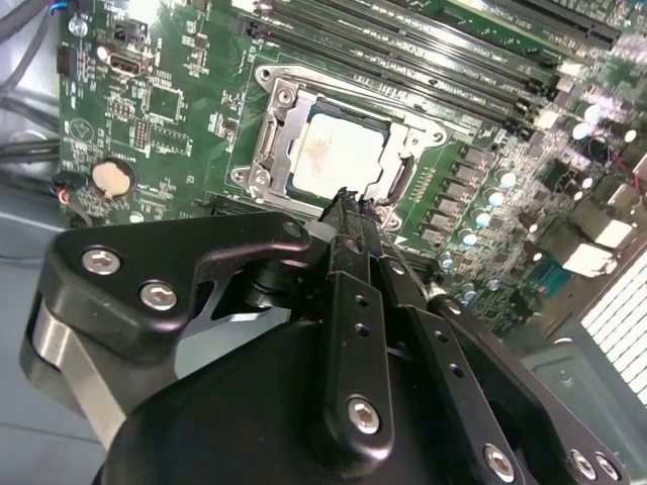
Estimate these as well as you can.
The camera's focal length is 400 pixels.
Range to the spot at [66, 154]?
8.5 inches from the camera.
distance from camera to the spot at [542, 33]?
That's 7.1 inches.
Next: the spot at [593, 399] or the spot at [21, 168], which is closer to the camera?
the spot at [593, 399]
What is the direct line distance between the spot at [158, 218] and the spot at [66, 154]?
Around 2.3 inches, point to point.
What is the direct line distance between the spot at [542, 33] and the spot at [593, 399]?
My estimate is 7.0 inches.
